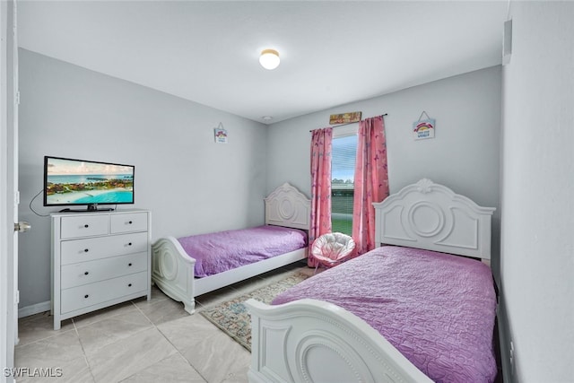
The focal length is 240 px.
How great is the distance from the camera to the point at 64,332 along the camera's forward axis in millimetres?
2057

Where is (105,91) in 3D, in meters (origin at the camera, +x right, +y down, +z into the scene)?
(-2.05, -1.13, 2.74)

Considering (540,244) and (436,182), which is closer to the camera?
(540,244)

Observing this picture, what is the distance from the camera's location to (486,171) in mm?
2494

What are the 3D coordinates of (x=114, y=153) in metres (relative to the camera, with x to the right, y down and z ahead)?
(-2.00, -0.44, 2.81)

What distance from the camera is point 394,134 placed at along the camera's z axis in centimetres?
311

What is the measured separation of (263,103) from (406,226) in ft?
8.29

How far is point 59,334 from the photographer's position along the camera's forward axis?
2.03 m

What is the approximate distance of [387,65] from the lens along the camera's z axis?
2447 millimetres

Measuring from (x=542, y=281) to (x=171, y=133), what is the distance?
3616 mm

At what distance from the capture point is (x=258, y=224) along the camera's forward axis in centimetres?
454

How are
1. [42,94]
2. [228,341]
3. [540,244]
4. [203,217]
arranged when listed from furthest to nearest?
[203,217]
[42,94]
[228,341]
[540,244]

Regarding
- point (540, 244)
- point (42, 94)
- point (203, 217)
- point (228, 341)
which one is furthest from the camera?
point (203, 217)

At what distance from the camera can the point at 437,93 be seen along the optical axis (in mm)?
2785

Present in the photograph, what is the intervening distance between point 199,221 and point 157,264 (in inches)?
34.5

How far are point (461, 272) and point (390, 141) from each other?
1.75 meters

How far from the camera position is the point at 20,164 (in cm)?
226

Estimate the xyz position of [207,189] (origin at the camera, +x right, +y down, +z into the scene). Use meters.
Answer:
(-1.22, -0.03, 3.74)

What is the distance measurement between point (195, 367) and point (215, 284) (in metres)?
0.93

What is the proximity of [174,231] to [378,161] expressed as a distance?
292 centimetres

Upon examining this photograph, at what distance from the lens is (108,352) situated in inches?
72.6

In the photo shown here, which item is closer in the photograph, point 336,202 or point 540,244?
point 540,244

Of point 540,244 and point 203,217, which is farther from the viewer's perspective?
point 203,217
